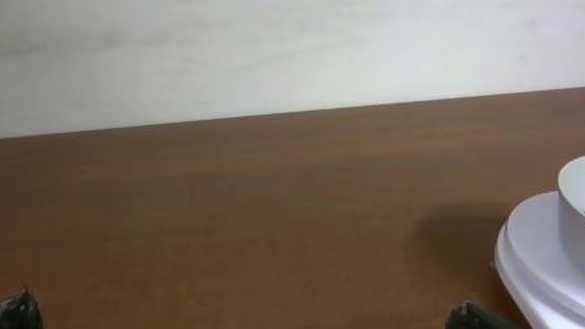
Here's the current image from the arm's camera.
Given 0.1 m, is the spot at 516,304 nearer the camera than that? No.
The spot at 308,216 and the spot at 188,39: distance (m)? 0.304
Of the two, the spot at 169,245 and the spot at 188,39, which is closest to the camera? spot at 169,245
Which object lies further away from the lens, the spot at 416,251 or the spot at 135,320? spot at 416,251
